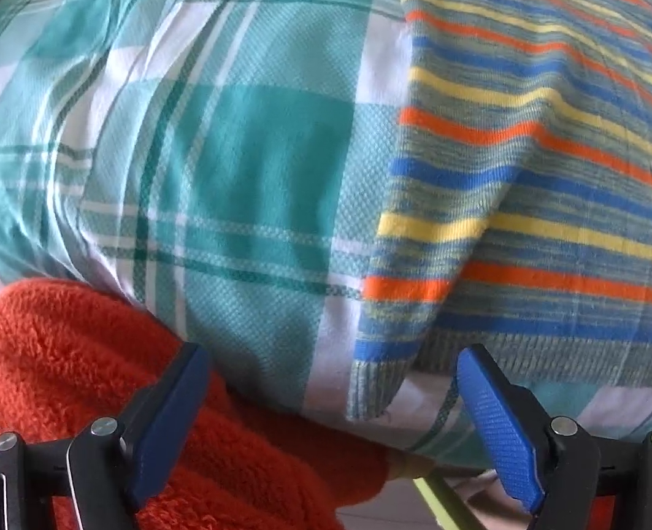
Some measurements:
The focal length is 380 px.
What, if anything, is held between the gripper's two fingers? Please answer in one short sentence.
The gripper is not holding anything between its fingers.
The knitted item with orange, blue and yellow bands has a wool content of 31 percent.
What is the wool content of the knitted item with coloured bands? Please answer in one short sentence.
Its wool content is 31 percent.
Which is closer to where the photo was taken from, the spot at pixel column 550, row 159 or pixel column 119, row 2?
The spot at pixel column 550, row 159 is in front.
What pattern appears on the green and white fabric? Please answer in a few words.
A plaid check pattern
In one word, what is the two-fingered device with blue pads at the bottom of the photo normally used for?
Gripping
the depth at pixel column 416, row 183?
It's about 15.5 cm away.
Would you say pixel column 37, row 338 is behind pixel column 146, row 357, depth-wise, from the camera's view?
No
